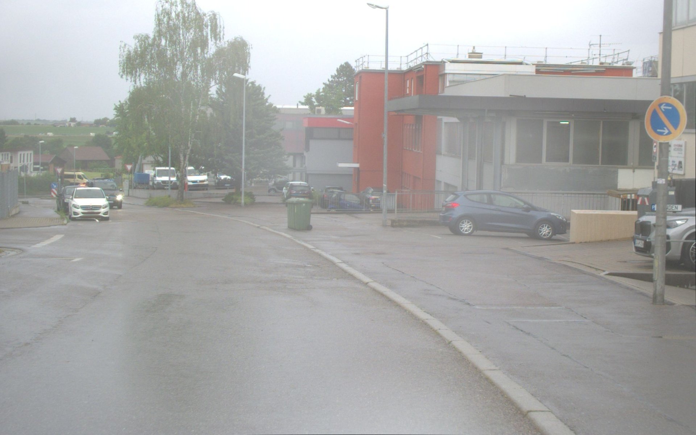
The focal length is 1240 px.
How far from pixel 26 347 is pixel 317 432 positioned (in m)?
5.10

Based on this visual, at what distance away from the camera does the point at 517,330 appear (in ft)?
44.1

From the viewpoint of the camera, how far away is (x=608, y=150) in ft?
175

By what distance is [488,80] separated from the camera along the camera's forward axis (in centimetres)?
5980

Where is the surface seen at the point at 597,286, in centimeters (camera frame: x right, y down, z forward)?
(383, 110, 1888)

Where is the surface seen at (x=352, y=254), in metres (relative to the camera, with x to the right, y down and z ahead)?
(0.14, 0.92, 27.89)

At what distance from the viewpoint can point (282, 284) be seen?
2005 cm

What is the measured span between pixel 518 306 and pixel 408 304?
56.7 inches

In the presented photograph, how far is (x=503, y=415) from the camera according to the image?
8672mm

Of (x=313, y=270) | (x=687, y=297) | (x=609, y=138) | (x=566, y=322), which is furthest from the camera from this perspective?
(x=609, y=138)

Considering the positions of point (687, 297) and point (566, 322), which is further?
point (687, 297)

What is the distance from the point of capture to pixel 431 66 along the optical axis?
78.0 metres

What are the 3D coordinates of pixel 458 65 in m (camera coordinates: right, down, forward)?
(6.47, -8.45, 71.63)

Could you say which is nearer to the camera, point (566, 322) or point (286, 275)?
point (566, 322)

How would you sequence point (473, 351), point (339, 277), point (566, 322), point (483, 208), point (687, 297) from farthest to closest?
point (483, 208)
point (339, 277)
point (687, 297)
point (566, 322)
point (473, 351)

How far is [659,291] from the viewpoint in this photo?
18112 mm

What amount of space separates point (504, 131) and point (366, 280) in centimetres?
3560

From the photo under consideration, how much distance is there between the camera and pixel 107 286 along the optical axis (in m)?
20.0

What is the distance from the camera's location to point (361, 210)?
64794 millimetres

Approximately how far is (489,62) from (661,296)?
58.2 metres

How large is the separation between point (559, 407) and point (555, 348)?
357cm

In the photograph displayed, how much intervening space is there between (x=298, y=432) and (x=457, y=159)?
63.2m

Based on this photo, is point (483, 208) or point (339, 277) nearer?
point (339, 277)
